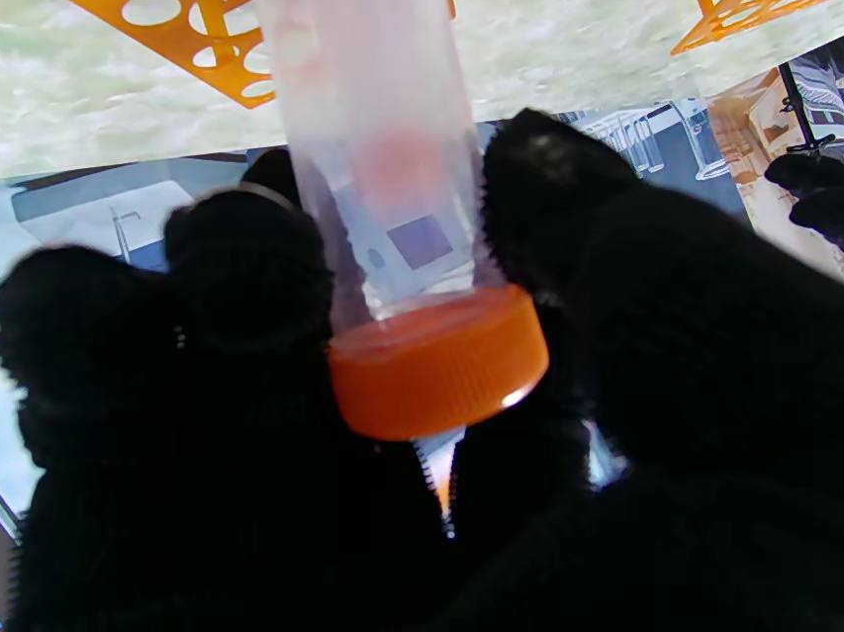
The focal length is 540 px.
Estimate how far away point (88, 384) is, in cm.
7.2
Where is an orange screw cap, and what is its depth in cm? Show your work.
Location: (437, 375)
Opposite edges: (335, 394), (542, 331)
Size in pixels = sqrt((542 - 335)**2 + (394 - 331)**2) = 216 px
Actual size ~ 3.6 cm
Depth = focal length * actual size / size in pixels = 540 * 3.6 / 216 = 9.0 cm
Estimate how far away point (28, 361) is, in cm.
7.0
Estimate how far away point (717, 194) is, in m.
1.15
